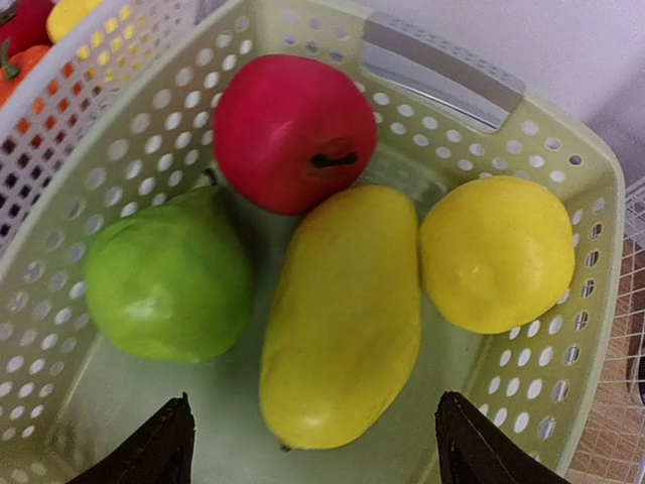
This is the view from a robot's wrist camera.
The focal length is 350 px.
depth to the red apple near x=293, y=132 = 0.128 metres
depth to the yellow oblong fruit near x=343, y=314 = 0.117 metres
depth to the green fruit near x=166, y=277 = 0.118 metres
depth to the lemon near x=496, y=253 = 0.126 metres
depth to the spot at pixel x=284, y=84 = 0.126 metres
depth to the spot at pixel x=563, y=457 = 0.085 metres
